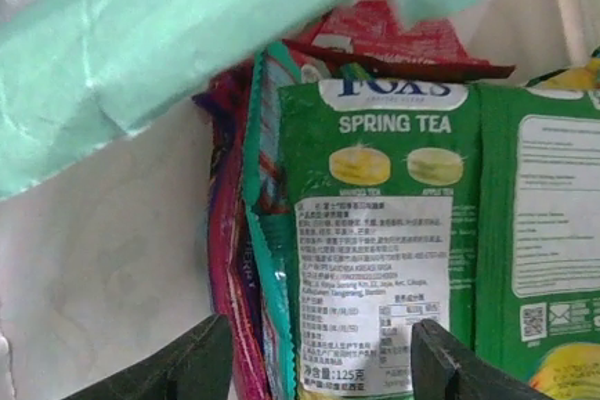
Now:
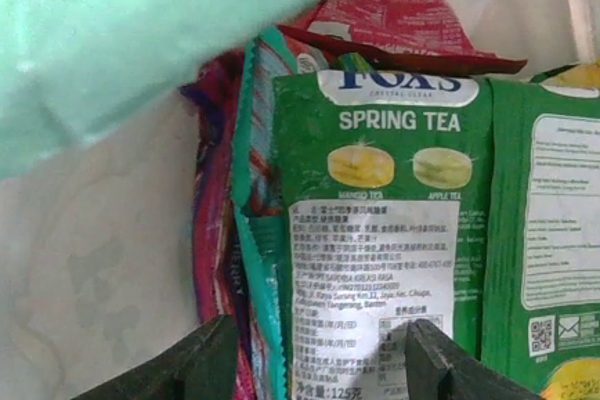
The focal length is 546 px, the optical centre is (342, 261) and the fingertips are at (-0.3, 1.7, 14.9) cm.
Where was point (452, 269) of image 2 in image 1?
[446, 260]
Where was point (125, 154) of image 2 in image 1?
[147, 159]
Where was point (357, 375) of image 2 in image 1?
[359, 358]
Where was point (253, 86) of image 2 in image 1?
[261, 96]
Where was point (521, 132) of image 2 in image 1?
[508, 132]
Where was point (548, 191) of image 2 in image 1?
[535, 186]
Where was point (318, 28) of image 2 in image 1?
[322, 41]
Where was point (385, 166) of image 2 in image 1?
[381, 166]
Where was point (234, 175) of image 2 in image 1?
[245, 176]
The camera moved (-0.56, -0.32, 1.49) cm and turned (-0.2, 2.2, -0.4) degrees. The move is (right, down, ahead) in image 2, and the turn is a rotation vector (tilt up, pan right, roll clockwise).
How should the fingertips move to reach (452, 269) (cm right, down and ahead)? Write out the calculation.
Match in image 1: (446, 260)
Lens distortion: small
With the camera's turn undone = (446, 260) rotated by (0.2, -2.2, 0.4) degrees = (424, 259)
Parallax in x = 424 - 452 = -28 px
Pixels from centre = 424 - 342 = 82 px
Depth = (focal length · move right - pixels from centre · move ahead) / parallax = (546 · (-0.56) - 82 · 1.49) / (-28) = (-305.76 - 122.18) / (-28) = -427.94 / (-28) = 15.3 cm
Right of the camera = (x - centre x) · depth / focal length = (452 - 342) · 15.3 / 546 = 3.1 cm
Down from the camera = (y - centre y) · depth / focal length = (269 - 261) · 15.3 / 546 = 0.2 cm
From the fingertips = (right, down, depth) - fingertips = (3.1, 0.2, 15.3) - (-0.3, 1.7, 14.9) = (3.4, -1.5, 0.4) cm
Is that point where the fingertips would close? maybe
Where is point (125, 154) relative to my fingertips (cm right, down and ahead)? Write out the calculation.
Match in image 1: (147, 159)
Lens distortion: small
With the camera's turn undone = (147, 159) rotated by (0.2, -2.2, 0.4) degrees = (124, 154)
Parallax in x = 124 - 125 = -1 px, too small to triangulate
Depth ≈ 19.2 cm
Right of the camera = (x - centre x) · depth / focal length = (125 - 342) · 19.2 / 546 = -7.6 cm
Down from the camera = (y - centre y) · depth / focal length = (154 - 261) · 19.2 / 546 = -3.8 cm
From the fingertips = (right, down, depth) - fingertips = (-7.6, -3.8, 19.2) - (-0.3, 1.7, 14.9) = (-7.3, -5.5, 4.3) cm
Is that point where the fingertips would close? no
